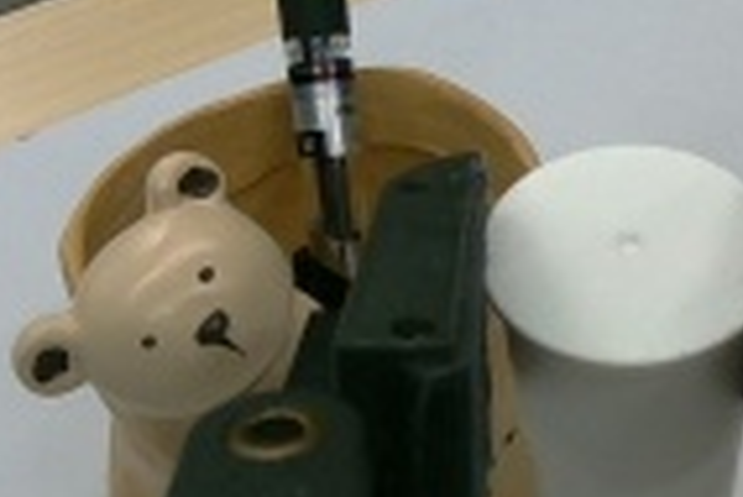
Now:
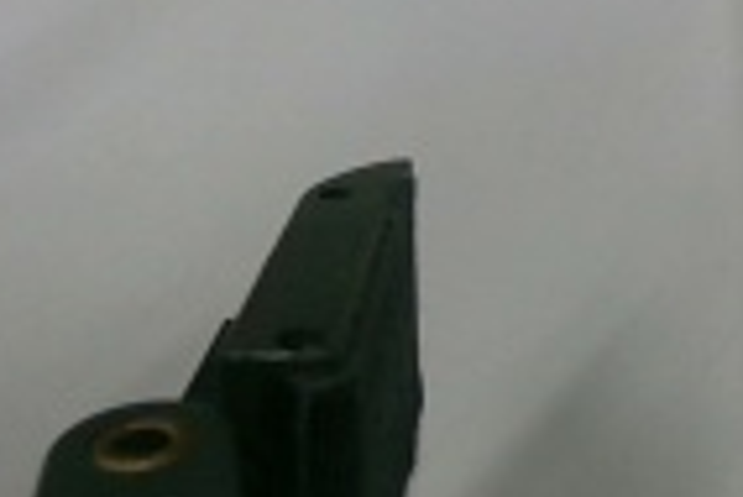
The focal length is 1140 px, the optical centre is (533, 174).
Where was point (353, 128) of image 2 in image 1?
out of view
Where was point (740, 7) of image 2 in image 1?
out of view
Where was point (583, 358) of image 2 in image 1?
out of view
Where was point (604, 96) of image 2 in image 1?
out of view
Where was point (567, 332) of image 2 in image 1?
out of view
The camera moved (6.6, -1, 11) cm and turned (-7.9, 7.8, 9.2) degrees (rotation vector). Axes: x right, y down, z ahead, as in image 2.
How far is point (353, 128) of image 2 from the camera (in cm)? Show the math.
Same point in image 1: out of view, so can't triangulate
Estimated depth ≈ 16.4 cm
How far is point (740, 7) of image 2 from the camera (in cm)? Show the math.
Same point in image 1: out of view, so can't triangulate
Estimated depth ≈ 17.7 cm
